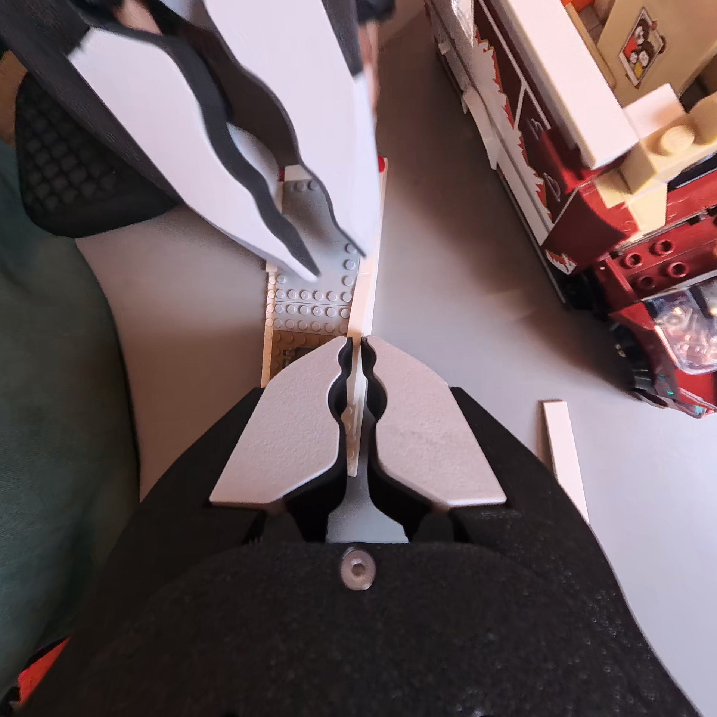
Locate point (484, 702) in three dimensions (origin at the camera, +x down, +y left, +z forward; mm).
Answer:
(43, -16, 37)

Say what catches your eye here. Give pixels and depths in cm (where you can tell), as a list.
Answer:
- dark red brick vehicle model [640, 232]
- loose white tile [562, 458]: 12.3 cm
- thin white strip [362, 310]: 15.1 cm
- plate [306, 306]: 16.4 cm

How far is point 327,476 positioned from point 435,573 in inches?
1.14

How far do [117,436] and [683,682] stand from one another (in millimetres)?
316

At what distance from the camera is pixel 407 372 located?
0.338 ft

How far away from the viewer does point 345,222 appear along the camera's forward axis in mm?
109

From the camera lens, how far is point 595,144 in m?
0.065

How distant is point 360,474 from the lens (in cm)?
16.1

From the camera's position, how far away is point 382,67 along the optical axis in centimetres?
14.8

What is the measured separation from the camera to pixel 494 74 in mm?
92

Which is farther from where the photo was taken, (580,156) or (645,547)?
(645,547)

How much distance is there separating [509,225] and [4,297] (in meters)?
0.300

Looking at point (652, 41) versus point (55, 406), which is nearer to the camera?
point (652, 41)

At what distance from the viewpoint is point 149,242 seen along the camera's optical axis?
8.34 inches

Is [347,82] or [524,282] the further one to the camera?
[524,282]

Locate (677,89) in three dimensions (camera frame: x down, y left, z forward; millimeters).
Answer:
(-68, -81, 76)

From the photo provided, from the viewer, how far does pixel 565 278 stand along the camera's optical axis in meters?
0.116

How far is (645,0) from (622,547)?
0.574ft
